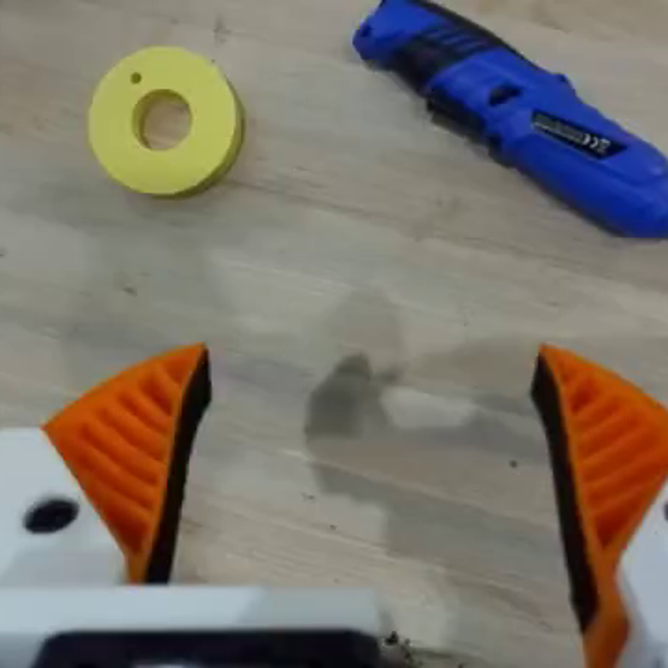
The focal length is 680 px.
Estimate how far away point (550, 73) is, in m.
0.372
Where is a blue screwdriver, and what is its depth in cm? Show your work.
Pixel: (522, 121)
Opposite edges: (514, 168), (570, 83)
Span in the image = √((570 − 514)² + (168 − 83)²) = 102 px
Real span ≈ 5.4 cm
Depth = focal length × real span ÷ span in the image = 680 × 5.4 ÷ 102 = 36.0 cm
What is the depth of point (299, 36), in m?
0.415
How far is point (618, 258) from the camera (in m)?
0.398
